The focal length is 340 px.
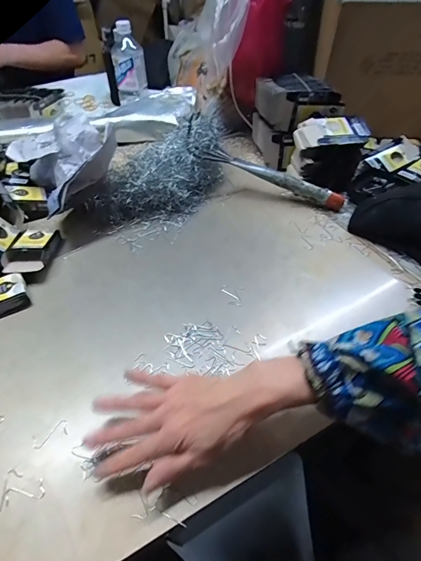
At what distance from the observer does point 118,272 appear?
0.51 metres

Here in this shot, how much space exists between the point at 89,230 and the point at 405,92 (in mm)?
681

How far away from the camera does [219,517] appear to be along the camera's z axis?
1.049 ft

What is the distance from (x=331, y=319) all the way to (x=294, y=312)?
0.160ft

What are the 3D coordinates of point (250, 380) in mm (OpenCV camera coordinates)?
(38, 95, 322)

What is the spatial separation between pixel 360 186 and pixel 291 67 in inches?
10.80

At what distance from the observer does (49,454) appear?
339mm

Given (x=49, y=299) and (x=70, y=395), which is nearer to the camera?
(x=70, y=395)

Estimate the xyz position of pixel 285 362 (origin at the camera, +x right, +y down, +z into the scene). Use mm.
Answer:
(72, 79, 325)

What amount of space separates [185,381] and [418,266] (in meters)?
0.39

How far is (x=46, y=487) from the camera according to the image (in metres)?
0.32

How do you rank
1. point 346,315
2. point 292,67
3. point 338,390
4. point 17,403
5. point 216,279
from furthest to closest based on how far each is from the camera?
point 292,67
point 216,279
point 346,315
point 17,403
point 338,390

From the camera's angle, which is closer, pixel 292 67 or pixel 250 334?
pixel 250 334

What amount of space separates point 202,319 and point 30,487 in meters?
0.25

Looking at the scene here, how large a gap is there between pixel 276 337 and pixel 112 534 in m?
0.26

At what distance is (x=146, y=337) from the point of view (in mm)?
433

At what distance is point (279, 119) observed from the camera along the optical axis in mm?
644

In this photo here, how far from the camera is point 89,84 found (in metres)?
1.06

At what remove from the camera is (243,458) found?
0.33m

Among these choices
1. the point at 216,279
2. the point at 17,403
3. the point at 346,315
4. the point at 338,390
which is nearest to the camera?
the point at 338,390

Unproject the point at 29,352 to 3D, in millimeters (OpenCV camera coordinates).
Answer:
(-225, 90, 417)

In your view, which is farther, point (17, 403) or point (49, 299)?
point (49, 299)

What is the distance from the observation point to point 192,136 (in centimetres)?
56.3
